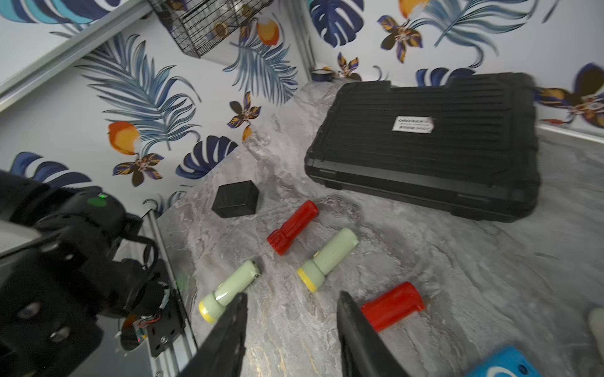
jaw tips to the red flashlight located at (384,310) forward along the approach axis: 5.2 in
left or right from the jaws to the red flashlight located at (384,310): right
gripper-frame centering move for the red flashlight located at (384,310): 5.1 in to the right, 7.8 in down
